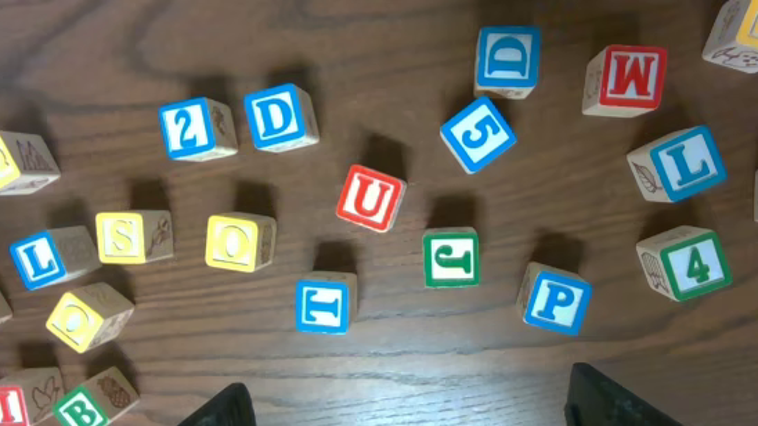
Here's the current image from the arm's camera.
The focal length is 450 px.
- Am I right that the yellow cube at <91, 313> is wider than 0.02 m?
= Yes
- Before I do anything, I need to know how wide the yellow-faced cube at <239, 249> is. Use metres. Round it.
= 0.04
